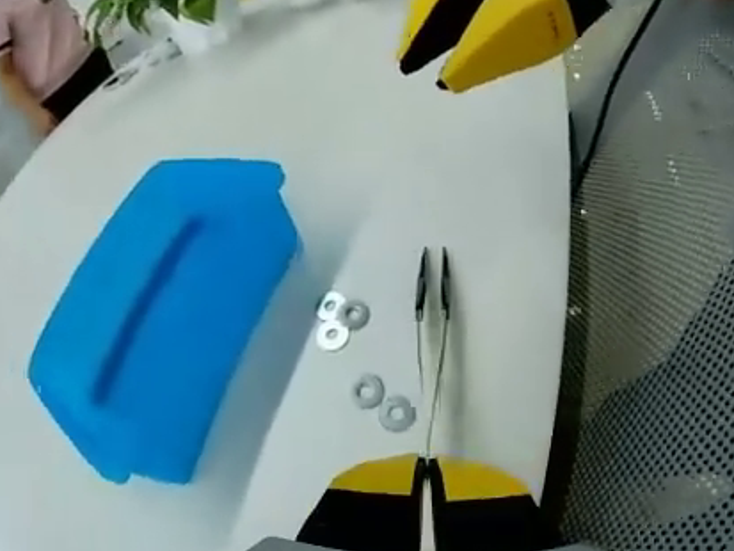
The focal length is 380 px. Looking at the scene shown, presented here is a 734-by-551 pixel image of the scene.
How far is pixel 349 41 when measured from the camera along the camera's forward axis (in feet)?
1.368

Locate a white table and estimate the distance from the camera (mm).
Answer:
[480,194], 218 mm

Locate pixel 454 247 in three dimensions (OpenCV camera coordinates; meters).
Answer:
(0.047, -0.015, 0.199)

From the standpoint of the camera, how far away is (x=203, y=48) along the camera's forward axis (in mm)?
567

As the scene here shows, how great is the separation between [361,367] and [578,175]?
19.2cm

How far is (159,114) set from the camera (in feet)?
1.410

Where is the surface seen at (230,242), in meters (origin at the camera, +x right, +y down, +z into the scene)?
(-0.092, -0.021, 0.238)

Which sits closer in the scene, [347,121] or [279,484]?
[279,484]

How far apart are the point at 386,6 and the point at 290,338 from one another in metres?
0.573

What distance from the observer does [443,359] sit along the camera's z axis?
0.543ft

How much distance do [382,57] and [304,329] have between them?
0.322m

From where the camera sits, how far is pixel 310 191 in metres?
0.251

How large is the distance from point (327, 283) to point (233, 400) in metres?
0.081

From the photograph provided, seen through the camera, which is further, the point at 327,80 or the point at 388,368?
the point at 327,80

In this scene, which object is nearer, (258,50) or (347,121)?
(347,121)

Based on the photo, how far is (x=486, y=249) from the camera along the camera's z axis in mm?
194

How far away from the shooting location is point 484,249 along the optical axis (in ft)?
0.638

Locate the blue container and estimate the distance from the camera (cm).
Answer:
(162, 315), 21.6 cm

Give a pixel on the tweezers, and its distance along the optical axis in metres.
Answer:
[446, 292], 0.182 metres

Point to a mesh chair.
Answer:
(731, 274)

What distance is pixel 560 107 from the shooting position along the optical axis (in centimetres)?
25.8
